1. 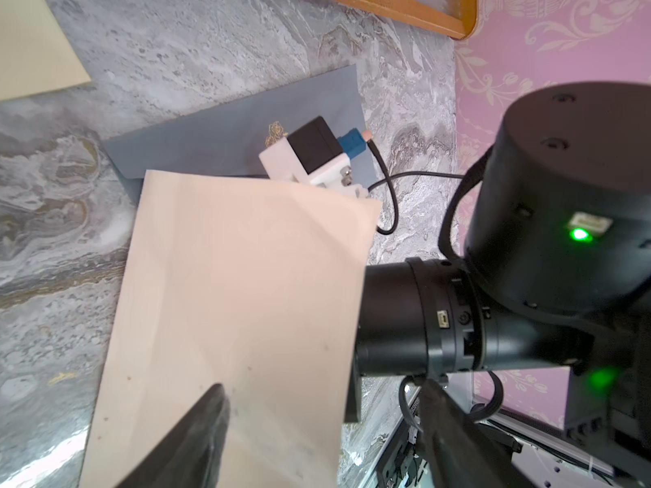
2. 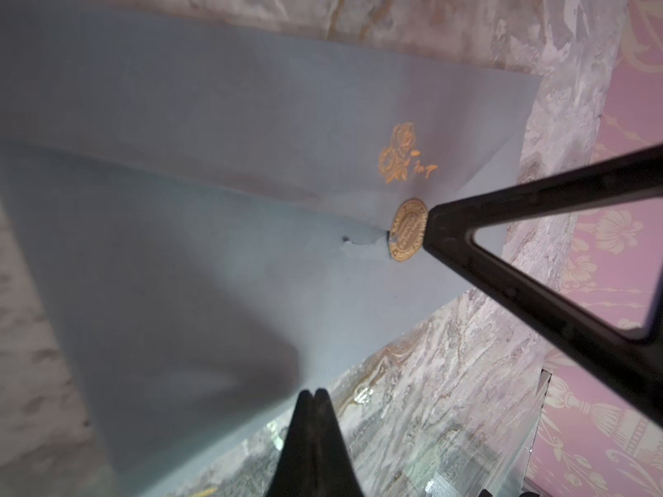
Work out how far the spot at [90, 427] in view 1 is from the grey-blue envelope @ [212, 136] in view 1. 163 millimeters
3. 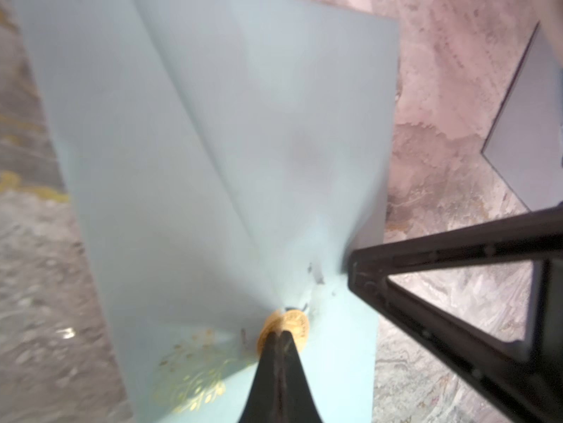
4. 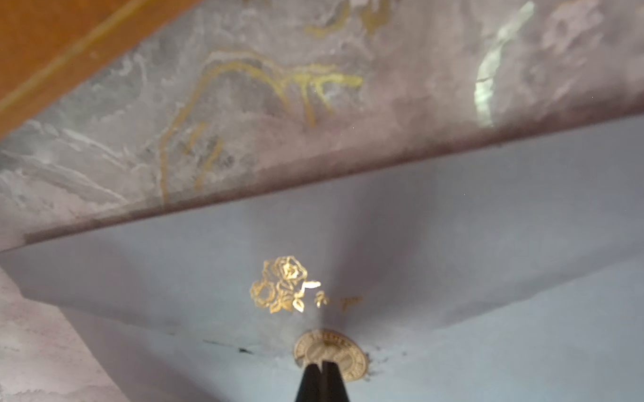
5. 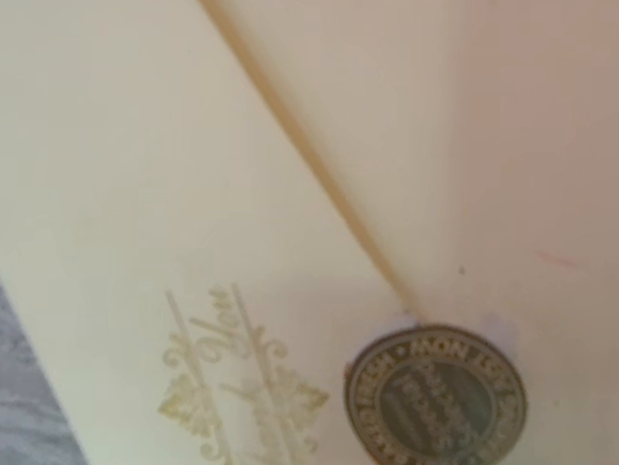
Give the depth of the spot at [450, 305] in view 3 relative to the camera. 165 millimeters
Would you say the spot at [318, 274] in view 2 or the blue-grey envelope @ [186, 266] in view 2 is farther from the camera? the spot at [318, 274] in view 2
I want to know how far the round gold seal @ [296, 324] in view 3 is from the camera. 102 millimeters
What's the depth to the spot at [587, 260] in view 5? 72 millimeters
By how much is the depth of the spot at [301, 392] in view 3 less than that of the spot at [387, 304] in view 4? 28 millimeters
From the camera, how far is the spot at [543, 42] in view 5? 65 millimeters
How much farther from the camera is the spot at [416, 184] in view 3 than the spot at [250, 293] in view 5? 28 millimeters
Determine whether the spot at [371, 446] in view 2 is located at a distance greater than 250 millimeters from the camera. no
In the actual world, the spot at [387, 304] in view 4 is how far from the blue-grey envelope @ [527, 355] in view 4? 42 millimeters
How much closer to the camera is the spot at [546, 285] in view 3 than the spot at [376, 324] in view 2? 53 millimeters
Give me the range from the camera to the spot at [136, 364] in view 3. 76 millimeters
